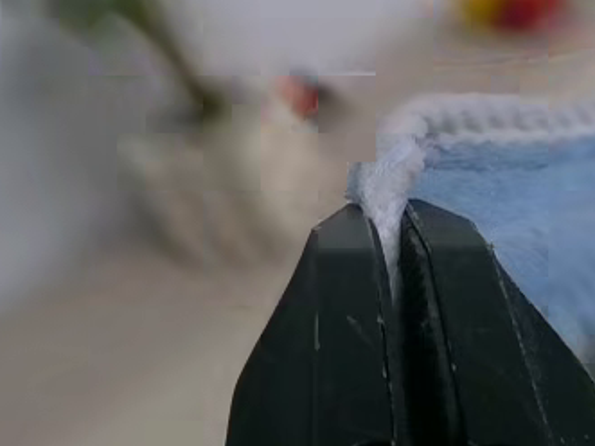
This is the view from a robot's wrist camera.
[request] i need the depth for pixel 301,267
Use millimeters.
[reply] Maybe 80 mm.
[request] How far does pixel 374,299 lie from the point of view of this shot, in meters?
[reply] I'd say 0.073 m.
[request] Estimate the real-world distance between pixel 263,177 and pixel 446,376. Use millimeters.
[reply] It comes to 360 mm.
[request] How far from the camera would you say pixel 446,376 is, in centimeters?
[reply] I'd say 6.7 cm.
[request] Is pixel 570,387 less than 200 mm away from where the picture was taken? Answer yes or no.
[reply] Yes.
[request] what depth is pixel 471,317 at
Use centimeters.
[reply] Depth: 7.1 cm.
